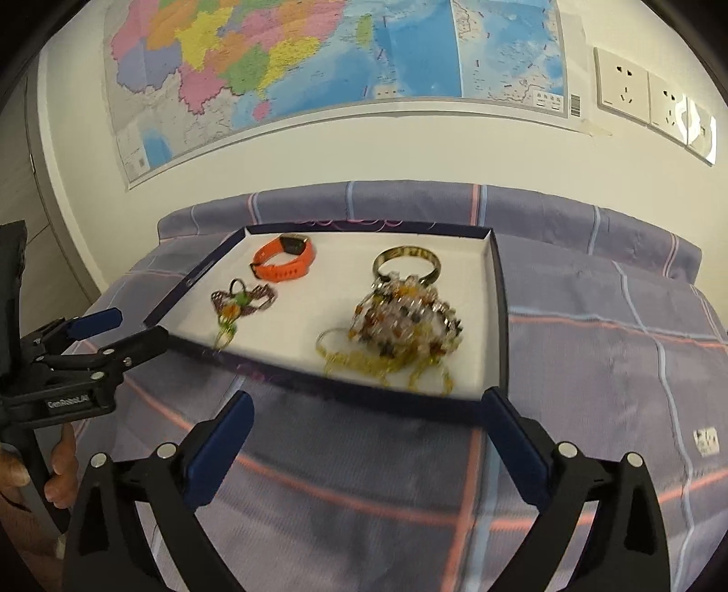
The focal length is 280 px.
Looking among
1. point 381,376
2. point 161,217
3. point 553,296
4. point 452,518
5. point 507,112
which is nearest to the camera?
point 452,518

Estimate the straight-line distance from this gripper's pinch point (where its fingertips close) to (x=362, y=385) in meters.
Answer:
0.008

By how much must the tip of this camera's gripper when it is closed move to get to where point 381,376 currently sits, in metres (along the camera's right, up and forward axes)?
(0.009, -0.002, 0.044)

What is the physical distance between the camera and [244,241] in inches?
12.90

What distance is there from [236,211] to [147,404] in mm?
347

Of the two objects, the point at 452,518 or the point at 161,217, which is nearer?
the point at 452,518

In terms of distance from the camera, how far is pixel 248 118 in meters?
0.317

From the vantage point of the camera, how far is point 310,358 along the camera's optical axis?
192mm

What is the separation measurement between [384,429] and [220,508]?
0.362ft

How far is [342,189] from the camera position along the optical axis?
13.76 inches

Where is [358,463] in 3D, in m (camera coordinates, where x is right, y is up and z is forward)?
(-0.004, -0.079, 0.135)

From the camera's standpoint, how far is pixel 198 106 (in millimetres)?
308

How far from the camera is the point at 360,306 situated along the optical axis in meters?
0.208

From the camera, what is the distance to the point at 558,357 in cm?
16.1

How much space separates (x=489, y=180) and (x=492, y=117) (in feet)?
0.274

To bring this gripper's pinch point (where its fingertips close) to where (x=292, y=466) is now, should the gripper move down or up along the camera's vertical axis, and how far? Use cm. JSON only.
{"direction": "down", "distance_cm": 4.8}

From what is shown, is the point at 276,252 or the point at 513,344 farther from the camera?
the point at 276,252

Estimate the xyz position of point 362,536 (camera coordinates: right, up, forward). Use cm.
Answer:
(-0.2, -10.7, 10.5)

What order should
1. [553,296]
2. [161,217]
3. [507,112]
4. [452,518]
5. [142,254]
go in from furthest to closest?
[142,254] > [161,217] > [507,112] > [553,296] > [452,518]

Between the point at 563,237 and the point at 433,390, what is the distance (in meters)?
0.283

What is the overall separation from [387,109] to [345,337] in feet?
0.917

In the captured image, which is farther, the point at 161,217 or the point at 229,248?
the point at 161,217

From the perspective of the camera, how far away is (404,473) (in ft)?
0.419

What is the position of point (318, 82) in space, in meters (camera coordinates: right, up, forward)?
(-0.062, 0.300, 0.264)

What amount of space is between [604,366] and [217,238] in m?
0.485

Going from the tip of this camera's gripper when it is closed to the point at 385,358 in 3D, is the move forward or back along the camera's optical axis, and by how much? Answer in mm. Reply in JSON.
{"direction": "forward", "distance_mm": 48}

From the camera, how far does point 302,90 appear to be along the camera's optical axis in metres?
0.276
